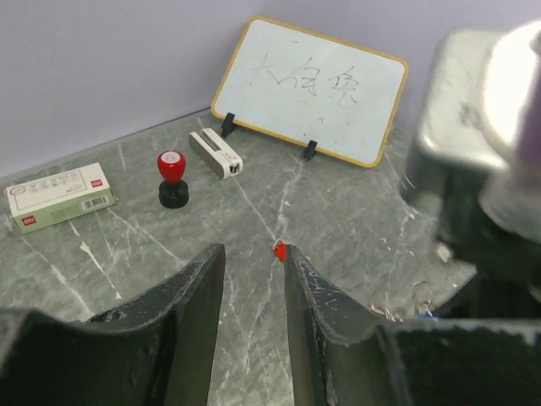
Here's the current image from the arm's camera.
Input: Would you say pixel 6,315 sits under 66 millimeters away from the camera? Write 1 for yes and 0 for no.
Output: 1
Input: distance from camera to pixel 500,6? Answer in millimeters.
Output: 576 millimeters, roughly.
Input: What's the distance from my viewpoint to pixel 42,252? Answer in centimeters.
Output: It's roughly 41.6 centimeters from the lens.
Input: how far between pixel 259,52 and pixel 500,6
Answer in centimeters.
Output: That's roughly 39.5 centimeters.
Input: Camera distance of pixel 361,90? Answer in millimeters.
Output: It's 617 millimeters away.
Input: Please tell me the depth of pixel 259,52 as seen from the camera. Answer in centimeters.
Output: Roughly 63.8 centimeters.
